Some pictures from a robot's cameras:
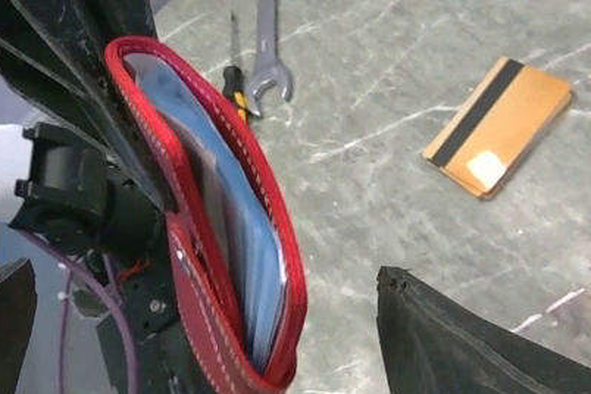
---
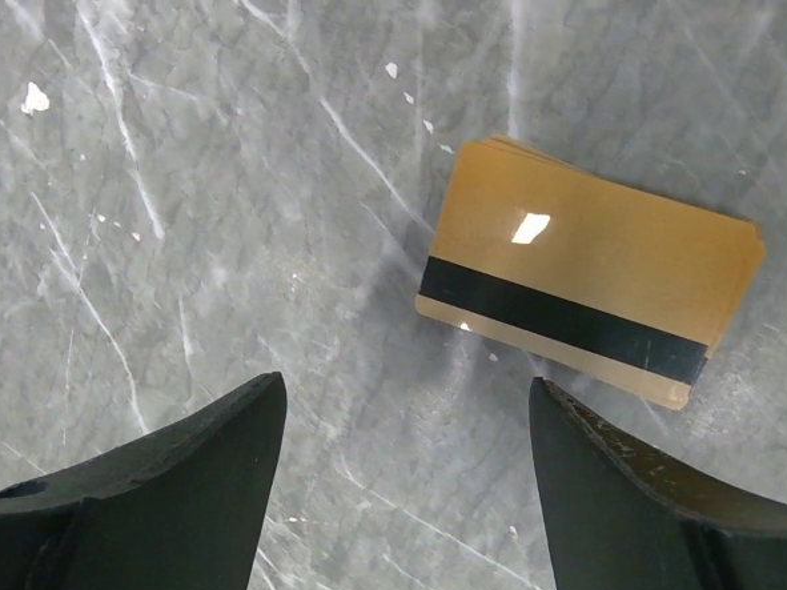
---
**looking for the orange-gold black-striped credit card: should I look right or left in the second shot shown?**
right

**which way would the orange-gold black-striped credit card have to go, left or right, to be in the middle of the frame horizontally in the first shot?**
left

